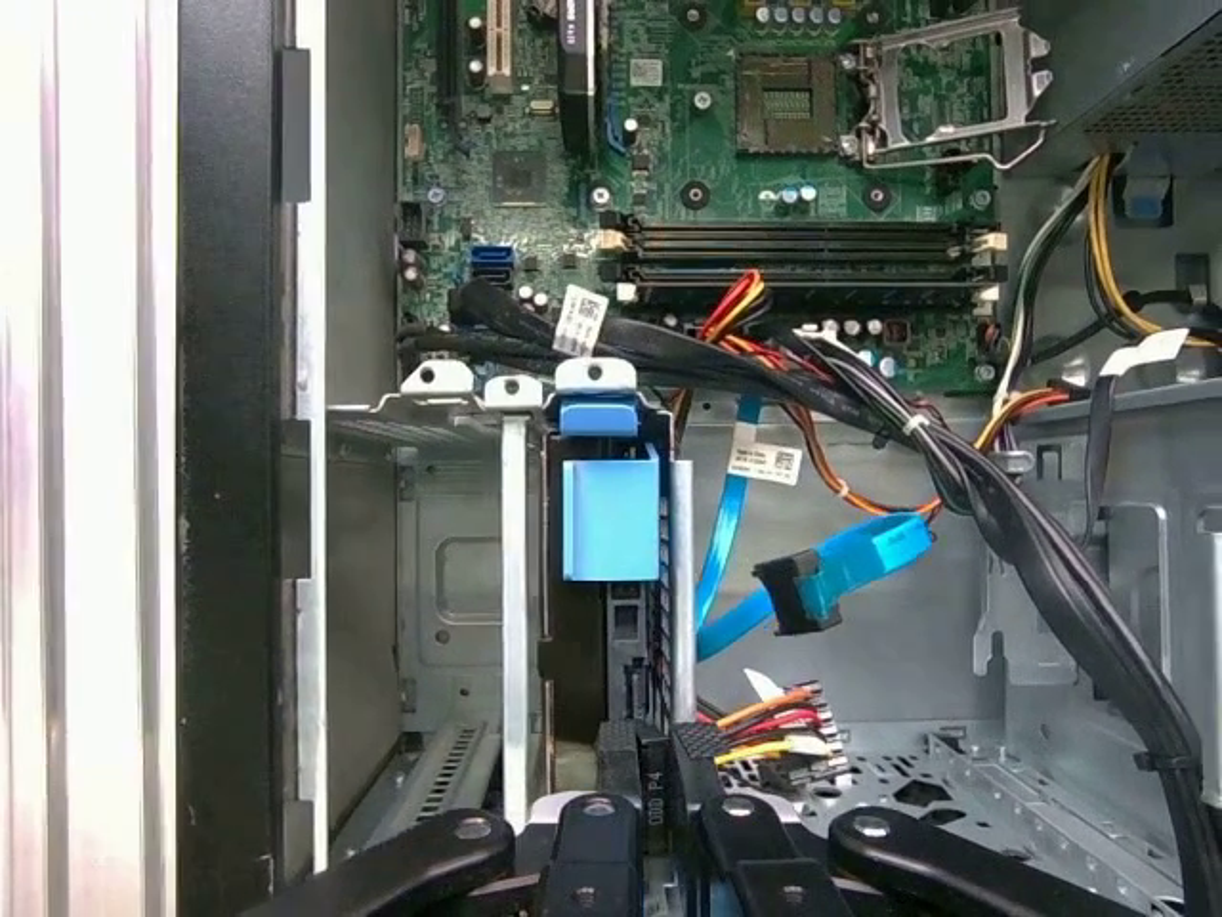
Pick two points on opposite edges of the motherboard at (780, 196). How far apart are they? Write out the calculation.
True size ~ 24.3 cm
Endpoints: (400, 196), (993, 196)
Size in pixels = 993 - 400 = 593 px
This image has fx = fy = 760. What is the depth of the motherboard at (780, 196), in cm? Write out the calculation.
Distance = focal length * true size / size in pixels = 760 * 24.3 / 593 = 31.1 cm
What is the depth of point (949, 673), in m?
0.32
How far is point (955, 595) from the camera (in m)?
0.33
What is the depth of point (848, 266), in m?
0.31
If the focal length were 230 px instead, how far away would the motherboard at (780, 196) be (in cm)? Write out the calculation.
Distance = focal length * true size / size in pixels = 230 * 24.3 / 593 = 9.4 cm
